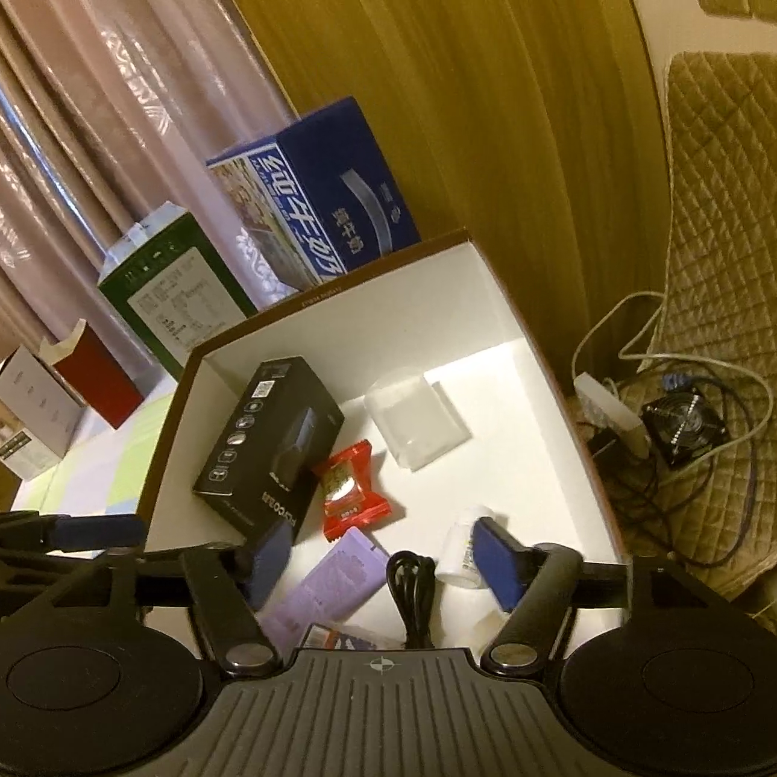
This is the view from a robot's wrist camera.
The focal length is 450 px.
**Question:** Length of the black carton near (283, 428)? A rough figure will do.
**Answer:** 13 cm

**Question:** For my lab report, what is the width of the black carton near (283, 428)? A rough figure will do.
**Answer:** 7 cm

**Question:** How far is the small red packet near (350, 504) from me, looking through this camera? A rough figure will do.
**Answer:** 30 cm

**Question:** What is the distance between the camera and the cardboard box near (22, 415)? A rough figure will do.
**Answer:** 56 cm

